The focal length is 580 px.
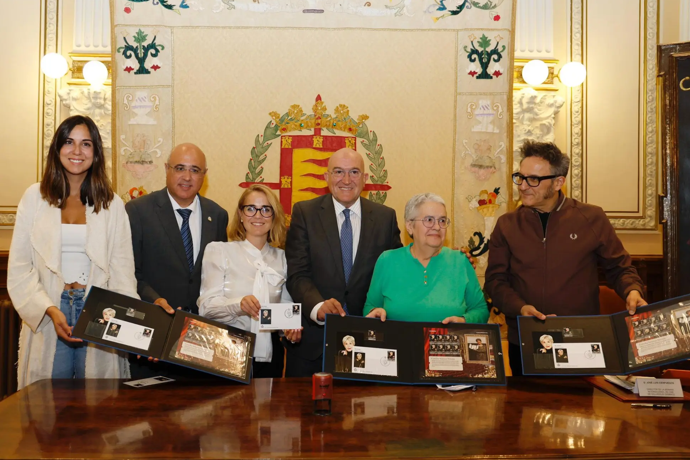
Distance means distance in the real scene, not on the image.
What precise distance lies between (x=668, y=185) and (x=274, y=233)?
3241 mm

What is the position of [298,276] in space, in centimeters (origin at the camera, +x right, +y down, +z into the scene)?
(-25, 26, 323)

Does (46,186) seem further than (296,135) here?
No

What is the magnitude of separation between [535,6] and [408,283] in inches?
148

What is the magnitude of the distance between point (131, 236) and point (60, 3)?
323 cm

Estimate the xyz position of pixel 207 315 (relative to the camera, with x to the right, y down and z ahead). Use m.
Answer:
(-0.70, 0.44, 3.00)

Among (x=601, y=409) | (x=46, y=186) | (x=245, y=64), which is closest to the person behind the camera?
(x=601, y=409)

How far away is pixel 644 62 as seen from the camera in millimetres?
5453

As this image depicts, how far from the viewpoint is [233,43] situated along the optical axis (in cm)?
485

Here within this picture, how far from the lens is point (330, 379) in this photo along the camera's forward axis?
217 centimetres

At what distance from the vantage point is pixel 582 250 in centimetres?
306

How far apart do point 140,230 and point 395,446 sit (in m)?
2.09

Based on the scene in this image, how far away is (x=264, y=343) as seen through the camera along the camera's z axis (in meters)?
3.11

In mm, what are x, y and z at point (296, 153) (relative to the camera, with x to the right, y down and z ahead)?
(-413, -647, 4938)

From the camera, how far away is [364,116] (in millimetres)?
4975

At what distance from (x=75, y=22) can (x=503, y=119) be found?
3846 mm

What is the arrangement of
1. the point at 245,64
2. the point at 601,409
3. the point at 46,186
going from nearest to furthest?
the point at 601,409 → the point at 46,186 → the point at 245,64

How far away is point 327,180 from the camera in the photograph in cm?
346

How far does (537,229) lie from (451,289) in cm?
64

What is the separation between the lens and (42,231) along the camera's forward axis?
2833mm

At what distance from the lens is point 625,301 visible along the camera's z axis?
292 centimetres

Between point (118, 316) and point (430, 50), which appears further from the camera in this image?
point (430, 50)
